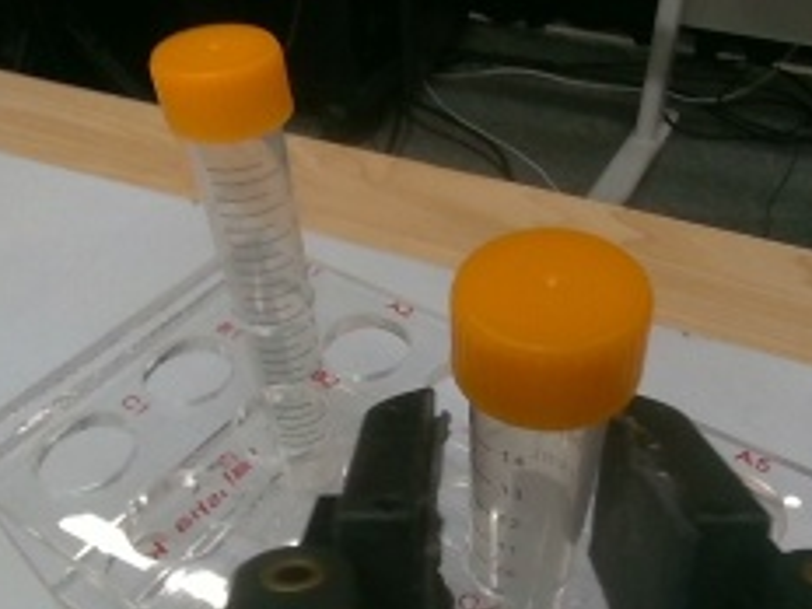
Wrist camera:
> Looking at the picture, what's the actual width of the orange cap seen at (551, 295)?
Approx. 1.6 cm.
